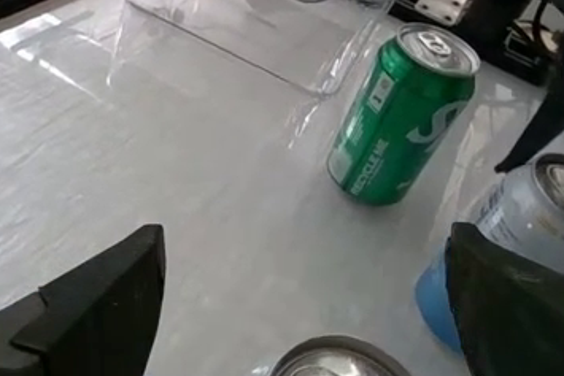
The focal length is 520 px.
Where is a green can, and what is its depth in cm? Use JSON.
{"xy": [418, 88], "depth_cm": 31.2}
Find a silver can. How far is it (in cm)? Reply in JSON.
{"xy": [555, 214], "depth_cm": 24.0}
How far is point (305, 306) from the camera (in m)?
0.315
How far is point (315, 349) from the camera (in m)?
0.164
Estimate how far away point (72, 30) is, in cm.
45.5
